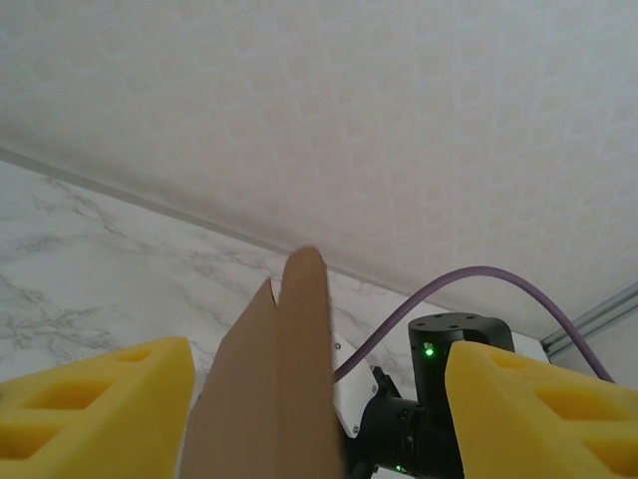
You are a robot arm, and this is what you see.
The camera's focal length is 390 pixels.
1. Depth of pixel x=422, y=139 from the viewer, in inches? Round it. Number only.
20
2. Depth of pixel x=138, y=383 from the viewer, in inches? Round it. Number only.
3
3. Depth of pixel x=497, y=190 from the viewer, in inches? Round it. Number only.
22
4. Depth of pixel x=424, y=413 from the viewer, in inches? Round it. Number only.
12
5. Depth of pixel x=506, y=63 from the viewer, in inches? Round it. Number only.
17
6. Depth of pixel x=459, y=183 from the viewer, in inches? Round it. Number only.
22
